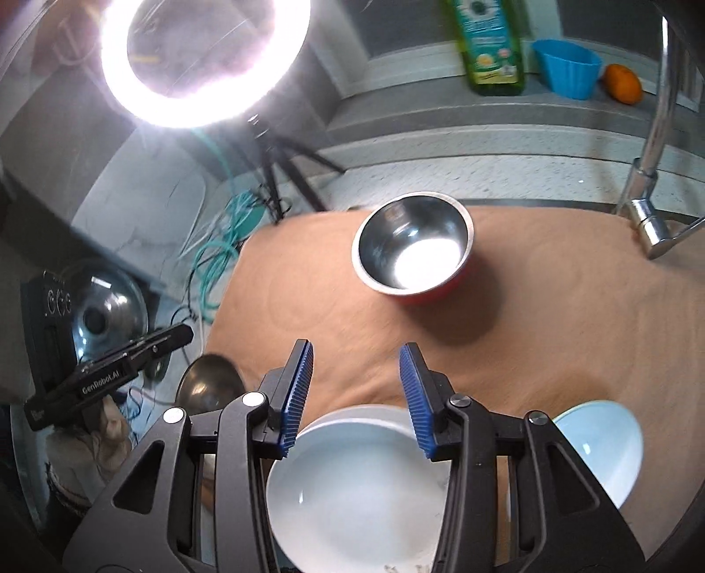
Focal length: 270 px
Say the depth of the point at x=551, y=250. I need it in inches. No need to be exact. Digits only.
9
Say the depth of the shiny red bowl @ x=414, y=247. I need it in inches. No need to be exact. Digits only.
11
Say the depth of the white plate @ x=353, y=494. I need it in inches. No need to be exact. Digits only.
8
Say the depth of the mat @ x=551, y=309. I need it in inches. No need to be exact. Digits only.
8
Say the depth of the point at x=185, y=313. I need it in inches. No need to be exact. Digits only.
20
Say the depth of the point at x=196, y=99. I need it in inches. No need to be exact. Digits only.
9
